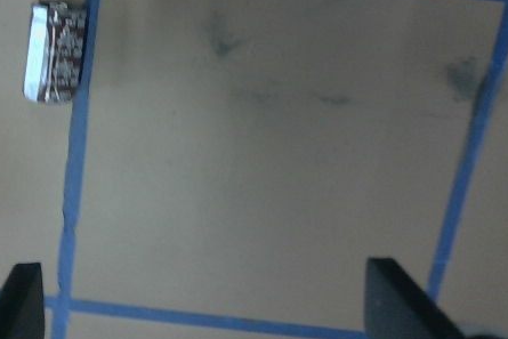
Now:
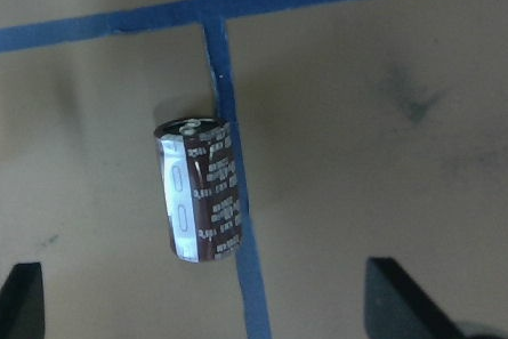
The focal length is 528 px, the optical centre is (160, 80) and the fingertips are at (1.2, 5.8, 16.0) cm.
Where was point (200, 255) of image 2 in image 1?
[39, 96]
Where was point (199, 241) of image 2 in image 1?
[40, 85]
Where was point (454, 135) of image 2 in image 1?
[244, 74]
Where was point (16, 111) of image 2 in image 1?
out of view
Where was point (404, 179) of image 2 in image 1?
[202, 95]
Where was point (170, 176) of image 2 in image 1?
[34, 36]
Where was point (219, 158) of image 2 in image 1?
[70, 30]
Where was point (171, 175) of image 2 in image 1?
[35, 35]
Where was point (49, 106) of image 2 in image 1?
out of view
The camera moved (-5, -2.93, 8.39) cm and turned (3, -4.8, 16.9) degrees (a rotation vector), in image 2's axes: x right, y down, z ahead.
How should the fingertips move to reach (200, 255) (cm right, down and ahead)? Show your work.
Match in image 1: (39, 96)
Lens distortion: small
Corrected for the turn = (39, 96) rotated by (-3, 4.8, -16.9) degrees = (97, 151)
Shift in y = 151 - 255 = -104 px
Pixels from centre = 151 - 80 = 71 px
Depth = (focal length * move down - pixels from centre * move ahead) / shift = (528 * (-2.93) - 71 * 8.39) / (-104) = (-1547.04 - 595.69) / (-104) = -2142.73 / (-104) = 20.6 cm
Right of the camera = (x - centre x) * depth / focal length = (200 - 160) * 20.6 / 528 = 1.6 cm
Down from the camera = (y - centre y) * depth / focal length = (255 - 80) * 20.6 / 528 = 6.8 cm
From the fingertips = (right, down, depth) - fingertips = (1.6, 6.8, 20.6) - (1.2, 5.8, 16.0) = (0.4, 1.0, 4.6) cm
Would the fingertips close on that exact spot? no
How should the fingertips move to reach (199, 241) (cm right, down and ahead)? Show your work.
Match in image 1: (40, 85)
Lens distortion: small
Corrected for the turn = (40, 85) rotated by (-3, 4.8, -16.9) degrees = (95, 140)
Shift in x = 95 - 199 = -104 px
Pixels from centre = 95 - 160 = -65 px
Depth = (focal length * move right - pixels from centre * move ahead) / shift = (528 * (-5) - (-65) * 8.39) / (-104) = (-2640 - (-545.35)) / (-104) = -2094.65 / (-104) = 20.1 cm
Right of the camera = (x - centre x) * depth / focal length = (199 - 160) * 20.1 / 528 = 1.5 cm
Down from the camera = (y - centre y) * depth / focal length = (241 - 80) * 20.1 / 528 = 6.1 cm
From the fingertips = (right, down, depth) - fingertips = (1.5, 6.1, 20.1) - (1.2, 5.8, 16.0) = (0.3, 0.3, 4.1) cm
Would the fingertips close on that exact spot? no
